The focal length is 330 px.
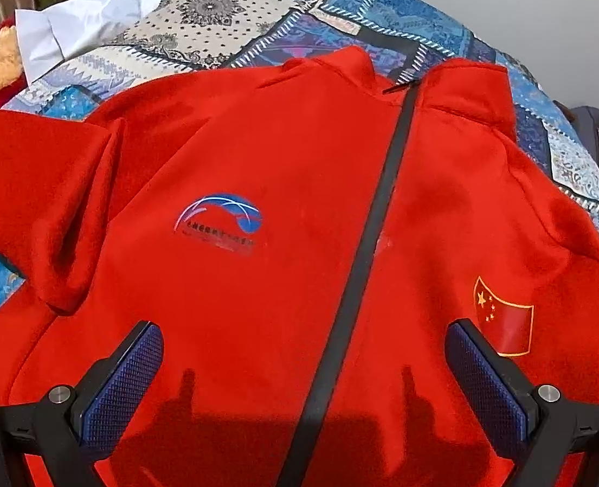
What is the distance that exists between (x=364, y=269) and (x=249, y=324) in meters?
0.072

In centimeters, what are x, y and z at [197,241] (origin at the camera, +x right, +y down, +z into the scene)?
(-6.6, -0.1, 20.8)

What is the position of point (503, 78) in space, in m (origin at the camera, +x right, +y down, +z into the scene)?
(0.193, -0.152, 0.243)

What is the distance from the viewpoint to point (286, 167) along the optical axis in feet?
0.740

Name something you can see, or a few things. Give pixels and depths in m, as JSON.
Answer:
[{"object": "patchwork cover", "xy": [245, 15], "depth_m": 0.414}, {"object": "red zip jacket", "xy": [300, 270], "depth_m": 0.191}]

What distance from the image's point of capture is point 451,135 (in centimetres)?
22.2

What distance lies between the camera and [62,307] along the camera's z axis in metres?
0.188

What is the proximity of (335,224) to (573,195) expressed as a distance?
30.0 cm

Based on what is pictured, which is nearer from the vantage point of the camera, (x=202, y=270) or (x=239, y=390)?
(x=239, y=390)

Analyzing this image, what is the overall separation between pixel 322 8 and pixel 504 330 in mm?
527

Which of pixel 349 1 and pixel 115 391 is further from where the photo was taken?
pixel 349 1

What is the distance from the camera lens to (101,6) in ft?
1.339

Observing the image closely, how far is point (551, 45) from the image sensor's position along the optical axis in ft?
2.835

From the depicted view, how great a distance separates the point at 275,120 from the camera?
9.57 inches

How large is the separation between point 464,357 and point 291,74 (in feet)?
0.848

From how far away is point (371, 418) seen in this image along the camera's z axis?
5.66 inches

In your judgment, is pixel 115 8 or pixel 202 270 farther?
pixel 115 8

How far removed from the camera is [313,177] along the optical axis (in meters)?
0.221
